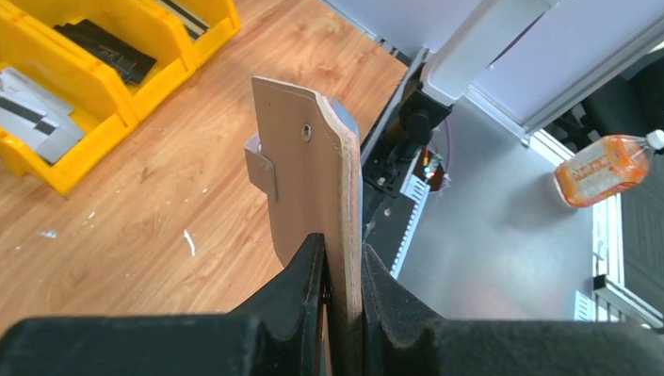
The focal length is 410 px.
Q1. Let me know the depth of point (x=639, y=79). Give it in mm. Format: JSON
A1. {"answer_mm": 2297}

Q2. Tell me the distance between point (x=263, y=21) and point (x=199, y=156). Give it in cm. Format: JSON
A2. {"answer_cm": 30.5}

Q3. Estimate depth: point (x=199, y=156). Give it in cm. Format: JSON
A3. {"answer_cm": 53.6}

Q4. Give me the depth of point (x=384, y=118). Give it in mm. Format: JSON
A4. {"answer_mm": 722}

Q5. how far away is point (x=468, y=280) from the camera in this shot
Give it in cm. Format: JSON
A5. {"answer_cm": 62.7}

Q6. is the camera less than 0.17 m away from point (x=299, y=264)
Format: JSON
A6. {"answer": true}

